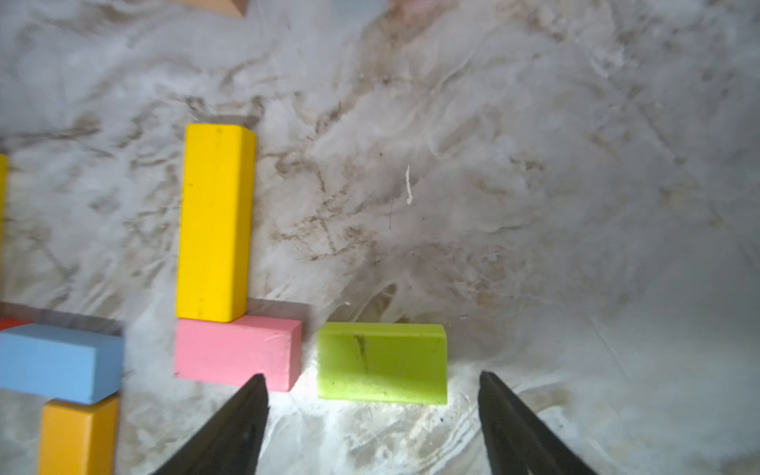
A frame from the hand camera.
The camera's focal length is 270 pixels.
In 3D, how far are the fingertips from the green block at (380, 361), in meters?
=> 0.026
